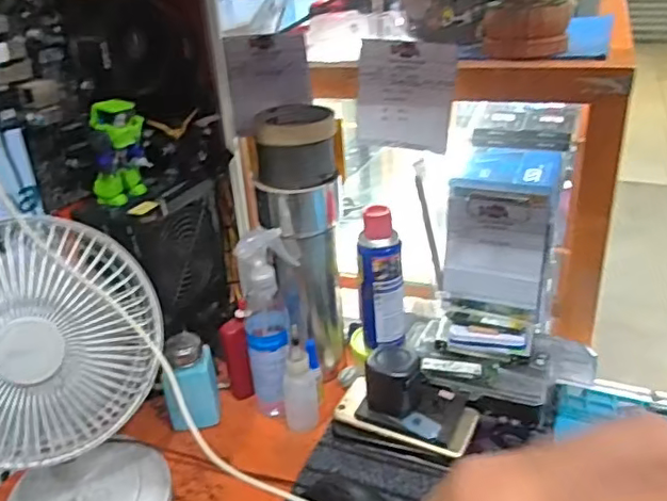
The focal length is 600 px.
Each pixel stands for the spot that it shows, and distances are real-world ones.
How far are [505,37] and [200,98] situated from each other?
34.0 cm

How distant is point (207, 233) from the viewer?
2.387ft

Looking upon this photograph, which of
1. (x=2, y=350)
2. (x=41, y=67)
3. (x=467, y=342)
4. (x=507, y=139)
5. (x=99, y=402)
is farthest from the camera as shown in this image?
(x=507, y=139)

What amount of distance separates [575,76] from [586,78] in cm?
1.1

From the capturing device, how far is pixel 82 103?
2.000ft

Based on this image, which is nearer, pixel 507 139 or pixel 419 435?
pixel 419 435

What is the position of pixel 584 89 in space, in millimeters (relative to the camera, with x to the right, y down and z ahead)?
(245, -158, 587)

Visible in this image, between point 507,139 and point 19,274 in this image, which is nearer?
point 19,274

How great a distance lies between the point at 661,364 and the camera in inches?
76.37

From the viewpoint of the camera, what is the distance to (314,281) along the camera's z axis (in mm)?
688

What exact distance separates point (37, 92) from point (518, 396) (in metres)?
0.55

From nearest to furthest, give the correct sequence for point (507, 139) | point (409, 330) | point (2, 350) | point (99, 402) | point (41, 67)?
1. point (2, 350)
2. point (99, 402)
3. point (41, 67)
4. point (409, 330)
5. point (507, 139)

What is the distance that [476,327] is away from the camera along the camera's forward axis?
2.125 feet

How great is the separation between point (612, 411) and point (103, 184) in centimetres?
58.9

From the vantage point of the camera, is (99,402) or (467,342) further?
(467,342)

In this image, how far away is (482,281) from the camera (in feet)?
2.12

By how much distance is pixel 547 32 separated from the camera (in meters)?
0.59

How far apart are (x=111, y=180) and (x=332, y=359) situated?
0.33 metres

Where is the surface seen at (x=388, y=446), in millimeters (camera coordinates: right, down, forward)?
(58, 205, 632)

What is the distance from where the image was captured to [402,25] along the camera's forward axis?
744 mm

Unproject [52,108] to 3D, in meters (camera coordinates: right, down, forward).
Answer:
(-0.257, -0.130, 0.552)

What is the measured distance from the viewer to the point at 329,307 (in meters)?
0.71

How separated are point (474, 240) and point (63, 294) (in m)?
0.40
